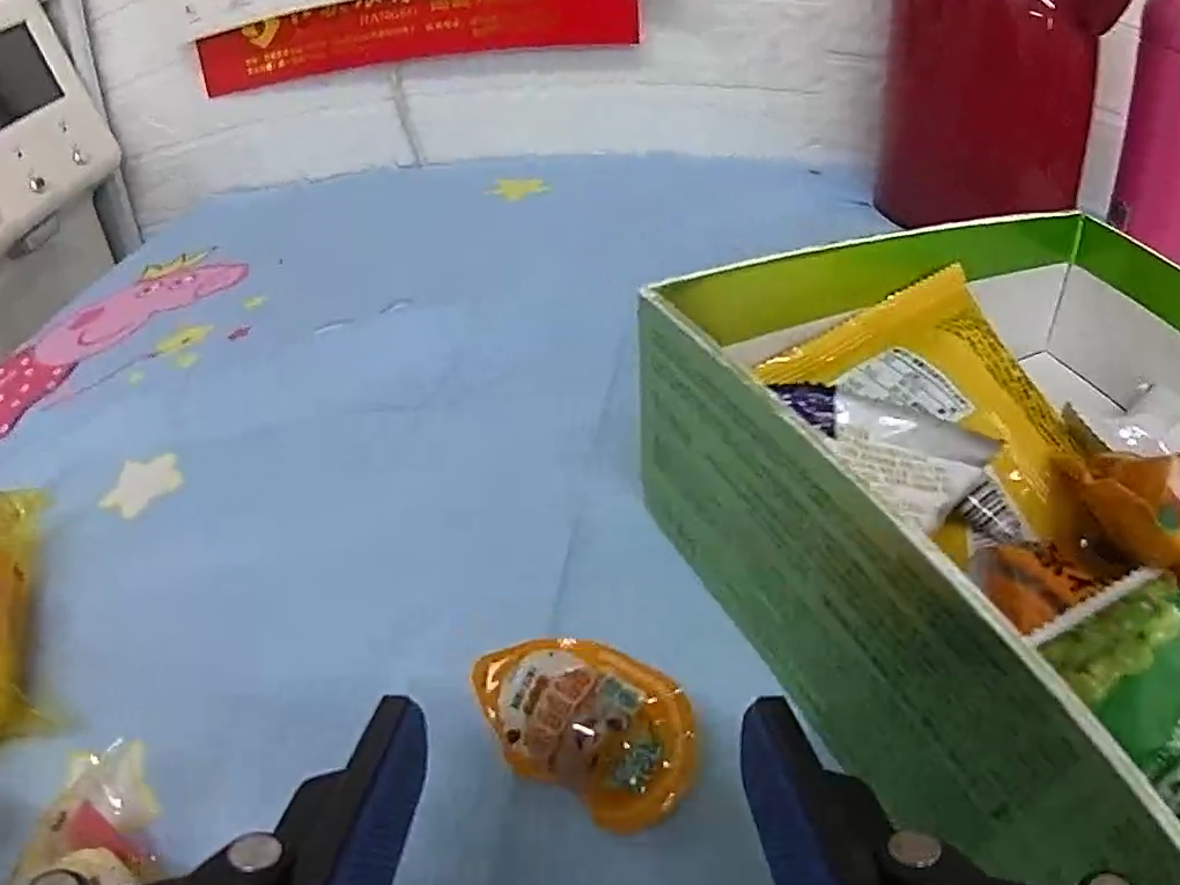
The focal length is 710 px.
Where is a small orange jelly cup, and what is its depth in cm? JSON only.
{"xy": [587, 730], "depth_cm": 13.2}
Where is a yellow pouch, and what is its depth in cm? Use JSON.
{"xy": [923, 361], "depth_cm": 16.9}
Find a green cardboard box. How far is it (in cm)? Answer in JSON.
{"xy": [852, 592], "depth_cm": 11.5}
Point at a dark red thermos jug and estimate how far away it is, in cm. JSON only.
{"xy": [994, 15], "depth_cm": 25.3}
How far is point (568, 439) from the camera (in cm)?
23.1
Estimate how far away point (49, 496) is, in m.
0.238
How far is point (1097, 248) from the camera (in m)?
0.207
